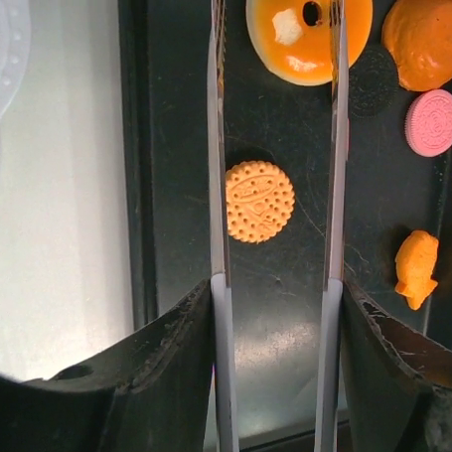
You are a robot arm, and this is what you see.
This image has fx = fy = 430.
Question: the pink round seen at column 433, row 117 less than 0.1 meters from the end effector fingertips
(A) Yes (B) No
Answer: B

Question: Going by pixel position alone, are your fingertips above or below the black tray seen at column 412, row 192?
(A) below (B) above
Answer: A

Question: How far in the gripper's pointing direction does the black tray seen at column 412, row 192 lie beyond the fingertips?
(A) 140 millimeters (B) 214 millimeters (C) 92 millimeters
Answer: A

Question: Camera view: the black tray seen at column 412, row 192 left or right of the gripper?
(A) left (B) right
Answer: B

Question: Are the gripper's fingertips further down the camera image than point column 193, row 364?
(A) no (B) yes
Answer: A

